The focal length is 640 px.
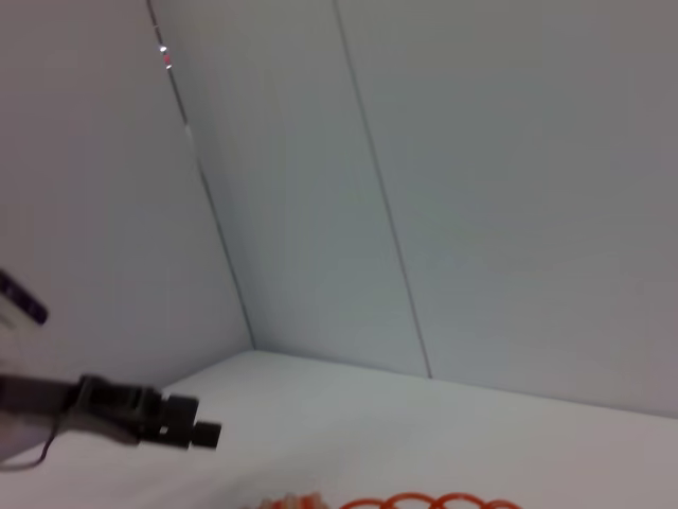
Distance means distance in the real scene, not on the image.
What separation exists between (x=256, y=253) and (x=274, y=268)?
0.046m

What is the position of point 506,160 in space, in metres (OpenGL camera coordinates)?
(0.135, 0.080, -0.539)

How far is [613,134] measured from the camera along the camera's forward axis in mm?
461

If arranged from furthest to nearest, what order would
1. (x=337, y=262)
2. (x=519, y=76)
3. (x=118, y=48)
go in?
(x=118, y=48) > (x=337, y=262) > (x=519, y=76)

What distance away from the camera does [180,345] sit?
3.197 feet

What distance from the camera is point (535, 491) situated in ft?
1.486

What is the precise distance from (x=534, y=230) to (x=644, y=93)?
0.470 feet

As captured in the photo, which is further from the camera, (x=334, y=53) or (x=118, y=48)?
(x=118, y=48)

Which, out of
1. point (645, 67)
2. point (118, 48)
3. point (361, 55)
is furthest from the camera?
point (118, 48)

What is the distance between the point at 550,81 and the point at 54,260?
683mm

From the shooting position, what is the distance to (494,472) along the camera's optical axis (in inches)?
19.35

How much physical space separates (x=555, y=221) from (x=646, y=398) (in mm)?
157

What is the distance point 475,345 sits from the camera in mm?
640

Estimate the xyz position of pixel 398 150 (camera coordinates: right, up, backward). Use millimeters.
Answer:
(52, 105, -634)

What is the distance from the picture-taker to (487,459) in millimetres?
511

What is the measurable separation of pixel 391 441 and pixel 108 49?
695 millimetres

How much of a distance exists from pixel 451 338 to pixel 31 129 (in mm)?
618

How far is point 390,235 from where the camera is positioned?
68.7cm

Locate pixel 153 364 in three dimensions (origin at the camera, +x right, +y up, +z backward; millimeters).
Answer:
(-283, -159, -947)

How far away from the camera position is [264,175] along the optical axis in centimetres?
85.0

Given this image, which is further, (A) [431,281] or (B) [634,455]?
(A) [431,281]

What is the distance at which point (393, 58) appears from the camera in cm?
60.2

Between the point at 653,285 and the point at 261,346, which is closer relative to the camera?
the point at 653,285
